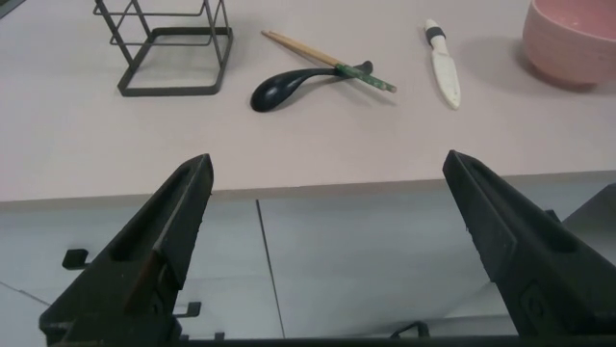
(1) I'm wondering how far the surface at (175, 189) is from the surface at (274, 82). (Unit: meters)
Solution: 0.252 meters
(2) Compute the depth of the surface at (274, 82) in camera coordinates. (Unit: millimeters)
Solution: 330 millimeters
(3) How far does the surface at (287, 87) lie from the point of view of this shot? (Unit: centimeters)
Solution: 33.2 centimeters
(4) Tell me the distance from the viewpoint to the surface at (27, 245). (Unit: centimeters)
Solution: 33.0 centimeters
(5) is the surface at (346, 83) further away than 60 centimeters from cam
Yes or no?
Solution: no
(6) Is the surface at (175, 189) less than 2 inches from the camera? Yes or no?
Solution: no
